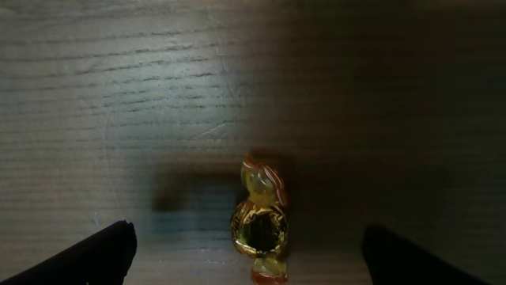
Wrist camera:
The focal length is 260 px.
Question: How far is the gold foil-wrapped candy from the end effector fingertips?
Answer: Measured from the fingertips, the gold foil-wrapped candy is 4 millimeters away.

